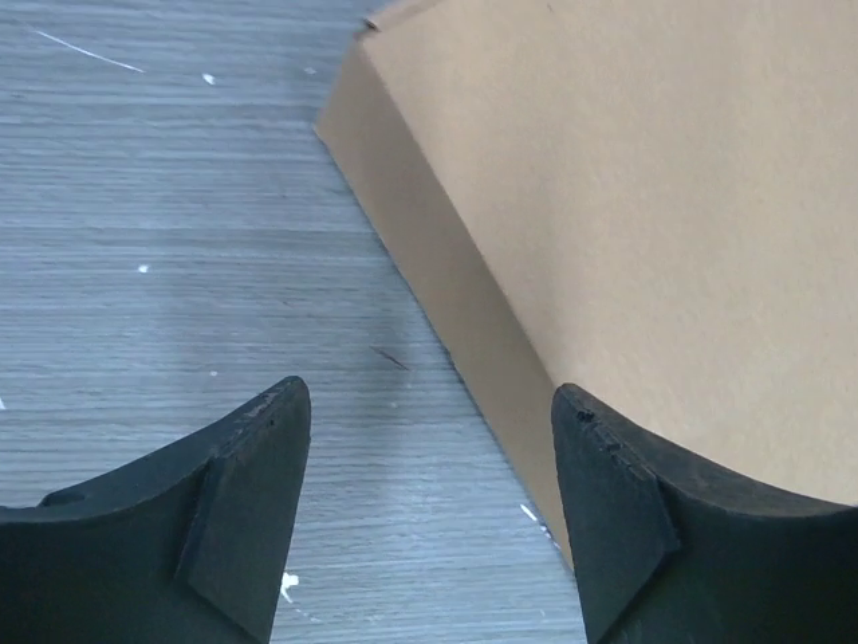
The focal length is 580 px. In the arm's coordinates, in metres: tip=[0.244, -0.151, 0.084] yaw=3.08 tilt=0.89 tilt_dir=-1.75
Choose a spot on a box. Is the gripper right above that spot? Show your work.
Box: at (681, 187)
Going straight down, the gripper lands at: (404, 373)
Offset right in the image ≈ 0.074 m
Offset up in the image ≈ 0.058 m
Image right, in the arm's axes = (cos(yaw), sin(yaw)) = (cos(3.08), sin(3.08)) = (-0.998, 0.062)
Image up, in the arm's axes = (-sin(yaw), cos(yaw)) = (-0.062, -0.998)
Move = offset right * image right + offset up * image up = 0.074 * (-0.998, 0.062) + 0.058 * (-0.062, -0.998) = (-0.077, -0.053) m
Target = tip + move = (0.244, -0.151) + (-0.077, -0.053) = (0.167, -0.204) m
Length of the move = sqrt((-0.077)^2 + (-0.053)^2) = 0.093 m
Lined up (within 0.02 m)? 0.093 >= 0.02, so no
